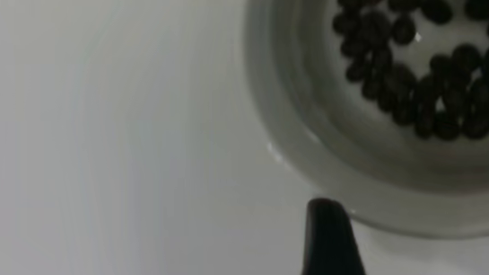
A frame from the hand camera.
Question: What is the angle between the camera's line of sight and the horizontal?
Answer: approximately 61°

